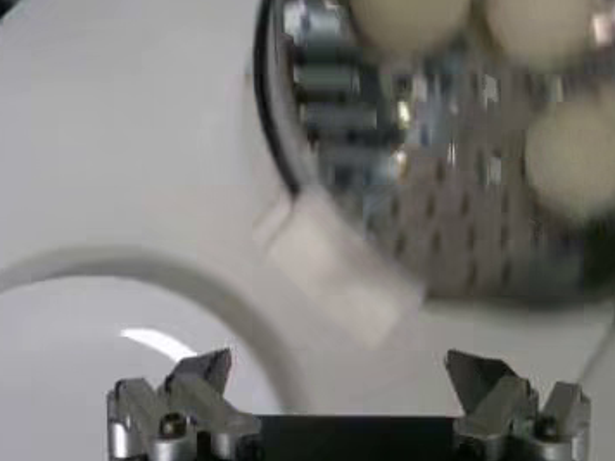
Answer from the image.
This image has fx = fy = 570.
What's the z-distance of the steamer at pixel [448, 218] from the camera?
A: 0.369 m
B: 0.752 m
A

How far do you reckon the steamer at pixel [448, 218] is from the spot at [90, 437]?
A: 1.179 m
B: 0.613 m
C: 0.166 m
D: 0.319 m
D

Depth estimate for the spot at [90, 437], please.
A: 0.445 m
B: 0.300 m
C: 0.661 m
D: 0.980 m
A

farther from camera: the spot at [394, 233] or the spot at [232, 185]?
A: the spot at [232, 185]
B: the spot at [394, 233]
A

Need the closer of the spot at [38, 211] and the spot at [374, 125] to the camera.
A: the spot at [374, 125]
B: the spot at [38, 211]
A

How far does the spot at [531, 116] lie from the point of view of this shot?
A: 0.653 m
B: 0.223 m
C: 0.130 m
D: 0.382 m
D

